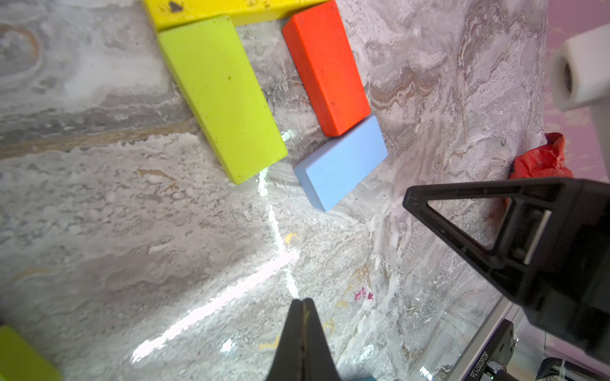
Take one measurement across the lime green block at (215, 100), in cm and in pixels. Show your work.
Physical size ≈ 3.0 cm
Edges: (192, 111), (258, 82)
Apparent size = √((258 - 192)² + (111 - 82)²) = 72 px
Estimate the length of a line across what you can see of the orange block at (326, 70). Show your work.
Physical size ≈ 3.2 cm
Edges: (301, 80), (354, 61)
Apparent size = √((354 - 301)² + (80 - 61)²) = 56 px
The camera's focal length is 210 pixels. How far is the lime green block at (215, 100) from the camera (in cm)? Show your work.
Distance = focal length · physical size / apparent size = 210 · 3.0 / 72 = 8.8 cm
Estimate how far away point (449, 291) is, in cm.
24.1
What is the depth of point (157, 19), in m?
0.077
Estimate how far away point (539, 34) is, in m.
0.293
